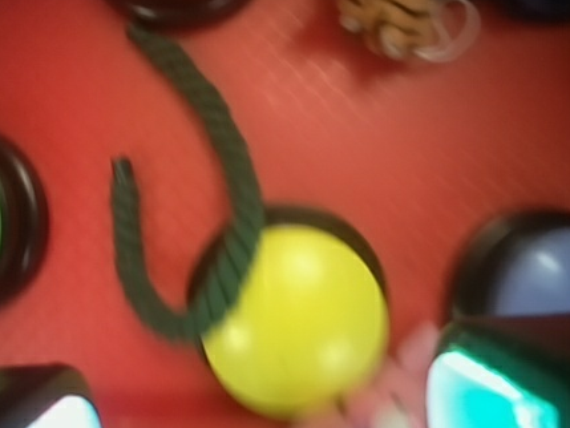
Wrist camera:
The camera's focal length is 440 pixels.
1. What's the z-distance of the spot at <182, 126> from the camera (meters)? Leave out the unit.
0.190
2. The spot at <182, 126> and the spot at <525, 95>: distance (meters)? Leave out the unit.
0.158
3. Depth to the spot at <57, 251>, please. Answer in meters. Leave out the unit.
0.184
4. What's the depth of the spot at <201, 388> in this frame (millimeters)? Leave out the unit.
191
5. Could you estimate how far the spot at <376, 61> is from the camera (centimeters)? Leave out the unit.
19.8
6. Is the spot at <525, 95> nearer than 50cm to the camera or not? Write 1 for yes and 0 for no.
1
